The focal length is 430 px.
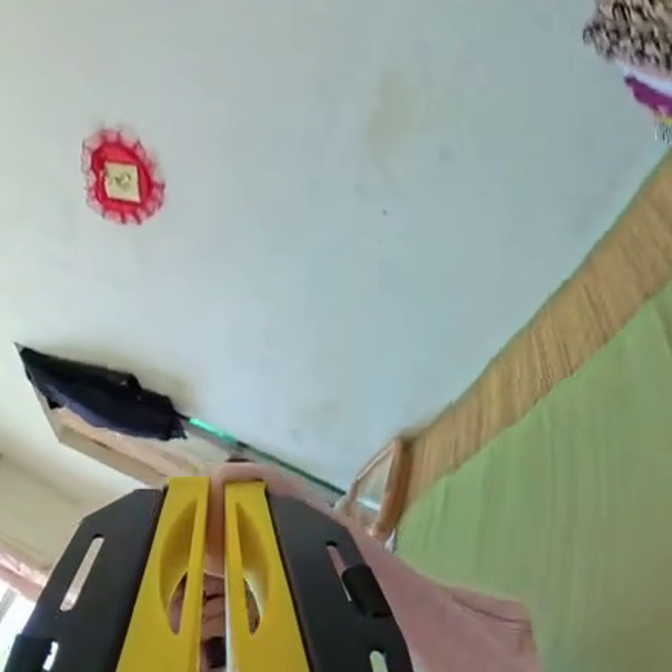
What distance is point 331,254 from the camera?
3.727ft

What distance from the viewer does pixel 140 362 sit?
155.9cm

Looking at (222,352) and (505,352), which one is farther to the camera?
(222,352)

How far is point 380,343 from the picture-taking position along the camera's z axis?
4.204ft

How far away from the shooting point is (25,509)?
263.6 cm

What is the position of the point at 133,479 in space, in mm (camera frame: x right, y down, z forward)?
(-1241, 837, 2336)

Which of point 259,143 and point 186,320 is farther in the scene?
point 186,320

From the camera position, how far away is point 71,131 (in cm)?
96.7

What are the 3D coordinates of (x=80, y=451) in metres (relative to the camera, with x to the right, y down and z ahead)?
(-1.586, 0.649, 2.299)

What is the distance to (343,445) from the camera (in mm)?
1618

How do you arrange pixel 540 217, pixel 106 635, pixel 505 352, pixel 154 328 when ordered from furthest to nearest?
pixel 154 328, pixel 505 352, pixel 540 217, pixel 106 635

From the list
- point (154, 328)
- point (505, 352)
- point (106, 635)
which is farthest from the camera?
point (154, 328)

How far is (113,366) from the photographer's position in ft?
5.283

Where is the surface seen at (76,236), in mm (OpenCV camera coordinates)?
(-764, -362, 1199)

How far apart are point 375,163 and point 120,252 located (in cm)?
77.8

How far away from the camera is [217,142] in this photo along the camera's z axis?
38.49 inches

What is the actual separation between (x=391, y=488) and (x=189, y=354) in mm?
823

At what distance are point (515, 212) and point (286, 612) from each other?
40.78 inches

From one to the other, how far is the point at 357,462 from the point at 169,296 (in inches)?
36.79

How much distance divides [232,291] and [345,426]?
0.629 meters

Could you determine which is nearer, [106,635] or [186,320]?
[106,635]

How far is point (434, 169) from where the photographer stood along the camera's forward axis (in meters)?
0.944

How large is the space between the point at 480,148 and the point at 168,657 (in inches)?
39.68
